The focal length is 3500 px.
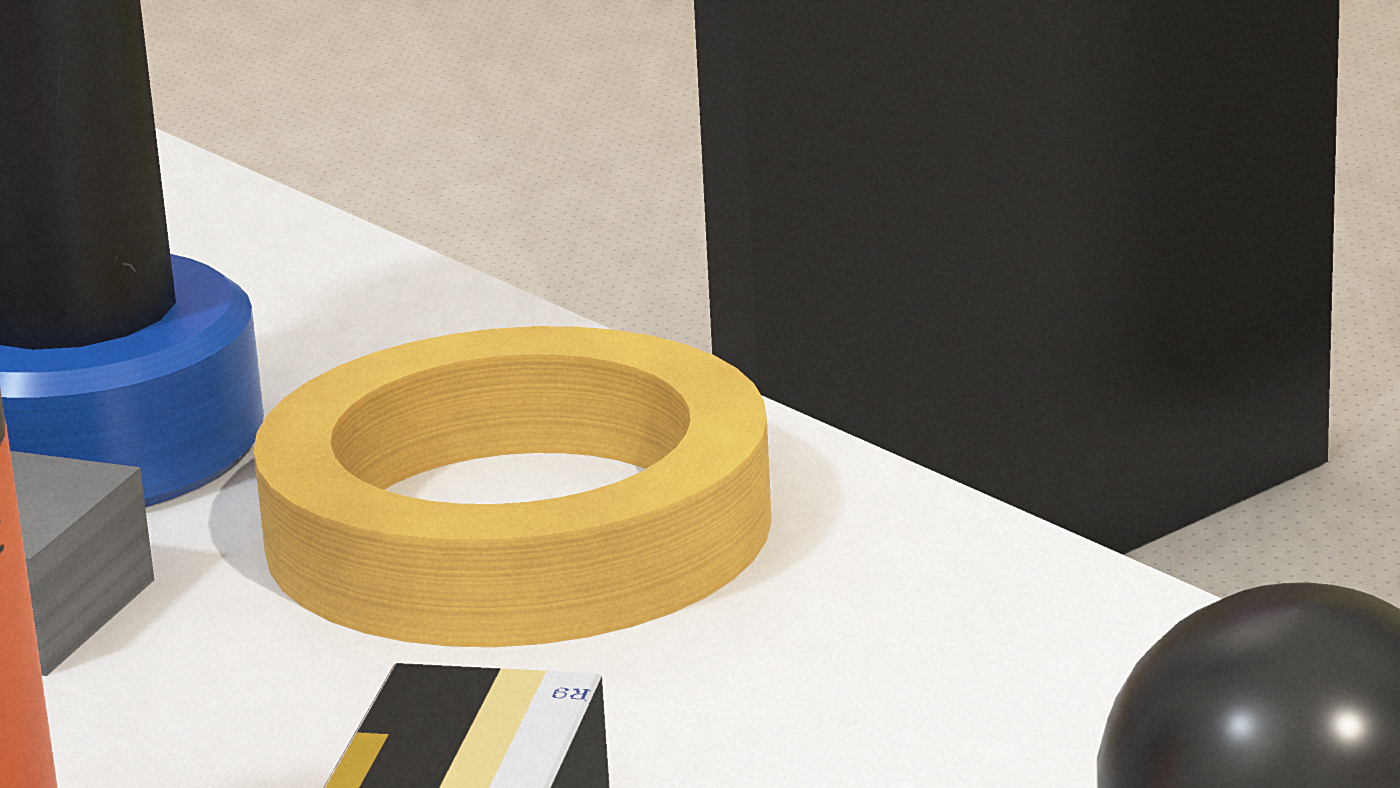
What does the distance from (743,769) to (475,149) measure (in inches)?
116.07

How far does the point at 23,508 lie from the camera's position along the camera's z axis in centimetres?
70.7

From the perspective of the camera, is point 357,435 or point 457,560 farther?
point 357,435

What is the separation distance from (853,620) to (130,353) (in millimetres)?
172

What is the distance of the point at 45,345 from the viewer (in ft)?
2.494

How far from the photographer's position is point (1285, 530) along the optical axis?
2.686m

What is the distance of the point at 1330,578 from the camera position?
260.9 cm

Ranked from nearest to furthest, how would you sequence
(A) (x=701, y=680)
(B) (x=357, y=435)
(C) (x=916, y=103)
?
(A) (x=701, y=680) < (B) (x=357, y=435) < (C) (x=916, y=103)

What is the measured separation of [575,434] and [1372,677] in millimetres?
273

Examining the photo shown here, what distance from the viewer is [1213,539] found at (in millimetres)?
2678

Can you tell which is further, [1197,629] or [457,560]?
[457,560]

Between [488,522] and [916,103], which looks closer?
[488,522]

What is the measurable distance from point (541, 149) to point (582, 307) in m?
0.431

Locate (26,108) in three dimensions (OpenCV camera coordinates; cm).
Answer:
(-14.2, -6.0, 73.8)

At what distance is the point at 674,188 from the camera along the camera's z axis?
343.8 centimetres

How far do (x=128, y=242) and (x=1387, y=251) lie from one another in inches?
100.47

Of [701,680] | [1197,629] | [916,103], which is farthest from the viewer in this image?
[916,103]

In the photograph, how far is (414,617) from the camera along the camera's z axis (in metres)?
0.699

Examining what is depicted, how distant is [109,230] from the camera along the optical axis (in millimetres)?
754

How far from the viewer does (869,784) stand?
64.2 centimetres

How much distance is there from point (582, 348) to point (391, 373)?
0.043m

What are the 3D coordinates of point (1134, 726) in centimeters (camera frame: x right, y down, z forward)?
(6.9, 5.3, 55.6)

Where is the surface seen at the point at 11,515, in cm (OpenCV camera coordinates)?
(-10.9, 1.9, 55.3)
